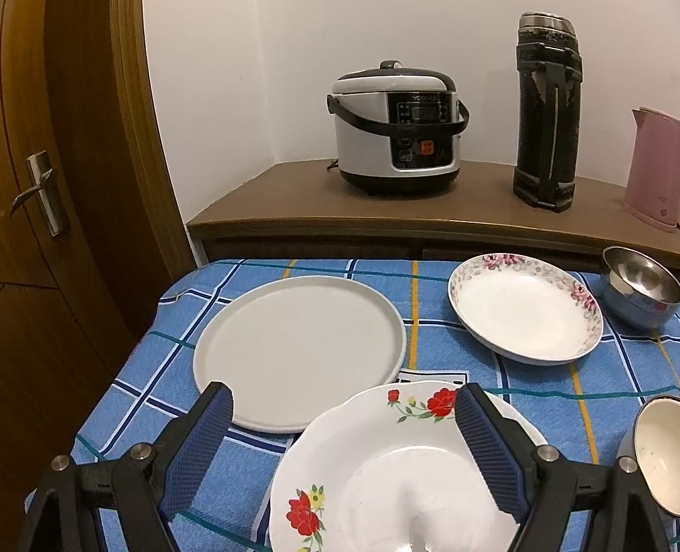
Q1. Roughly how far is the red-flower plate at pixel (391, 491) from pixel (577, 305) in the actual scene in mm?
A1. 279 millimetres

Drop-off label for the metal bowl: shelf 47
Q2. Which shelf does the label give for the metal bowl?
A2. Shelf 47

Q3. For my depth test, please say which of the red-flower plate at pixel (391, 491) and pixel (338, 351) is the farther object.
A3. Pixel (338, 351)

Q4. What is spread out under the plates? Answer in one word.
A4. Tablecloth

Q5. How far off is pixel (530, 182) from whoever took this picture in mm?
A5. 426 millimetres

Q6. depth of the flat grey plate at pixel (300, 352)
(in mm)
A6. 284 millimetres

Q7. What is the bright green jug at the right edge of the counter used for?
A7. The jug at the right edge of the counter is pink, not green.

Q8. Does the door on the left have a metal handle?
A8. Yes, the door has a metal handle.

